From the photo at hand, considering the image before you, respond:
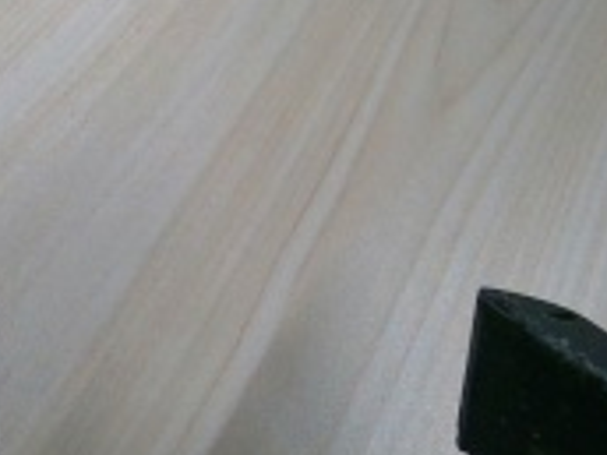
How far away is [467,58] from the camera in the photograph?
19.3 cm

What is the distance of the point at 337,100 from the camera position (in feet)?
0.574

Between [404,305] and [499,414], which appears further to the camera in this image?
[404,305]

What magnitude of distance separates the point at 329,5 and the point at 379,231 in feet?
0.196

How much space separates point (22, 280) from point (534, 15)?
0.143 m

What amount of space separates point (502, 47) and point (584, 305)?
67mm

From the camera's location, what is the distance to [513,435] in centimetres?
9.1

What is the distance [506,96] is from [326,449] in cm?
9.7

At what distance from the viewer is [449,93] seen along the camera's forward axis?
186mm

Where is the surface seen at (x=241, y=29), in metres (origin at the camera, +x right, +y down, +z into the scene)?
(-0.015, -0.044, 0.177)

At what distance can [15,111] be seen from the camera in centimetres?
14.9

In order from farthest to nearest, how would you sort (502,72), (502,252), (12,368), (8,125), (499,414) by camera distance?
(502,72) → (502,252) → (8,125) → (12,368) → (499,414)

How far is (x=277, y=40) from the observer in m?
0.178

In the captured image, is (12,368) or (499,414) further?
(12,368)

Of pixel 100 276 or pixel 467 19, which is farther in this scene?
pixel 467 19

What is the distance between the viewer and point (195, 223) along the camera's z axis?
0.149 metres

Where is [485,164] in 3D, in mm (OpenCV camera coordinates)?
(38, -13, 179)

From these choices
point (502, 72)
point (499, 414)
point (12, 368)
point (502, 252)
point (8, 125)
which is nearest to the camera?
point (499, 414)

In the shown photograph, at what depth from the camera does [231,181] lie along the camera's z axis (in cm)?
15.6

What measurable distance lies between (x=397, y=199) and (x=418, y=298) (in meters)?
0.022

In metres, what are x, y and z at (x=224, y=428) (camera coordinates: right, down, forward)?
(-0.014, 0.035, 0.131)

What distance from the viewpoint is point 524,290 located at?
16.5 cm

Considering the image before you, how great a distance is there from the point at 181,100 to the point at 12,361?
0.067 meters
